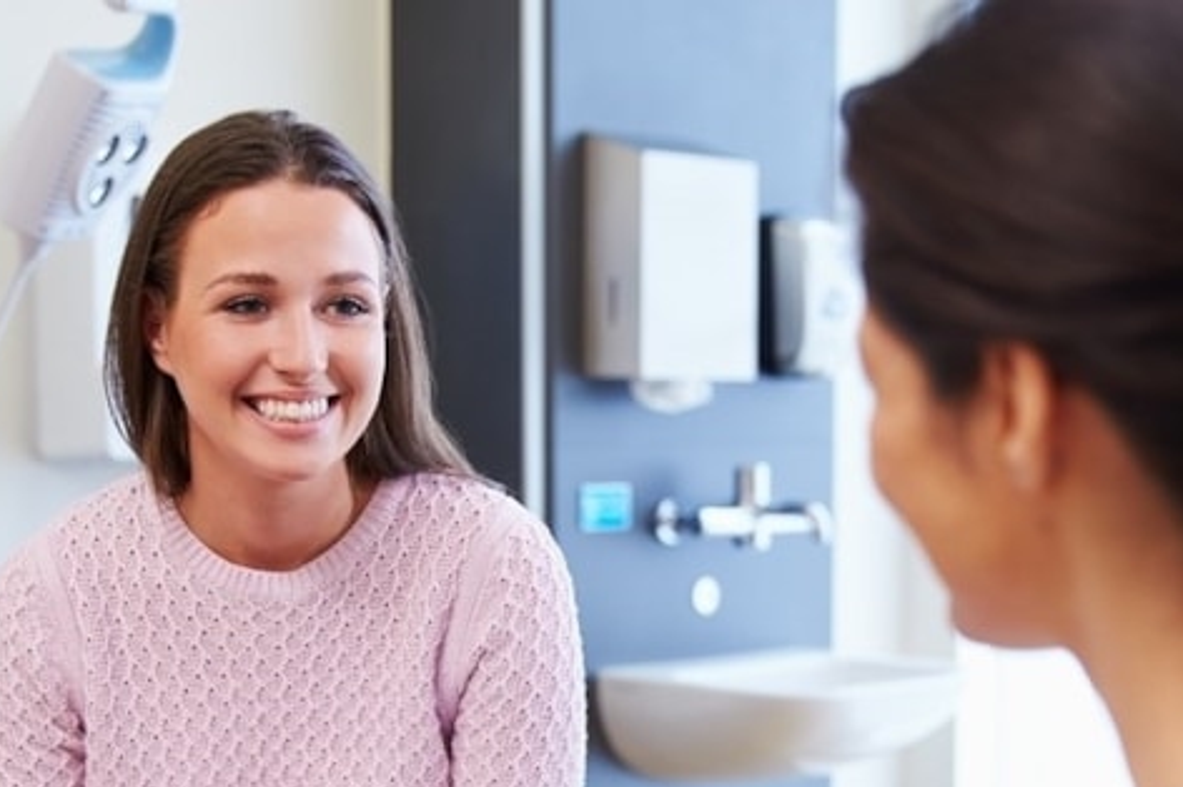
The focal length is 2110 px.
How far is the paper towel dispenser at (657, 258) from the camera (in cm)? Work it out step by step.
Edge pixels: (669, 148), (668, 414)
Physical span ≈ 33.1 cm
Span in the image = √((669 − 668)² + (414 − 148)²) = 266 px
Depth = focal length × physical span / span in the image = 2110 × 33.1 / 266 = 262.6 cm
